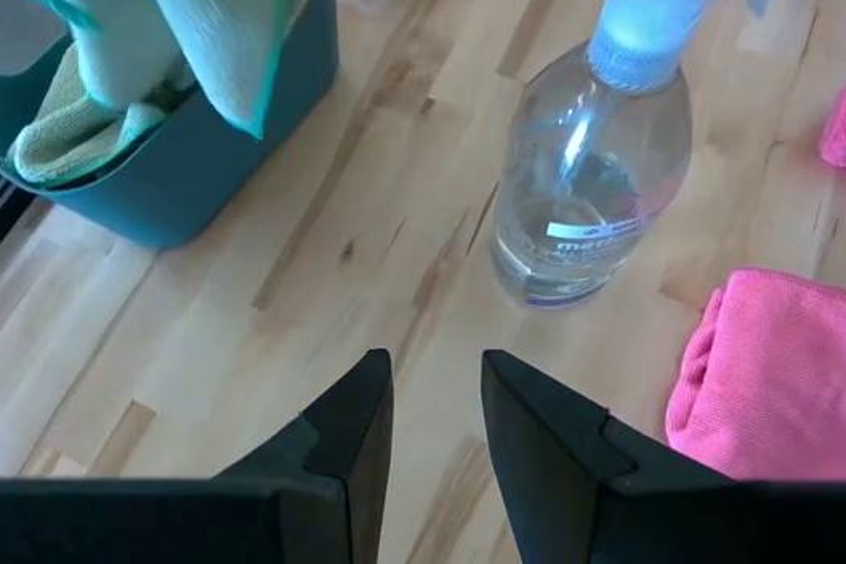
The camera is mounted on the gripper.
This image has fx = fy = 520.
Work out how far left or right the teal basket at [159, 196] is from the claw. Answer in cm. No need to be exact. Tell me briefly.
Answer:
16 centimeters left, more or less.
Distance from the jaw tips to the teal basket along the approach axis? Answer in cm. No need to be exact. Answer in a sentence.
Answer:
It's 24 centimeters.
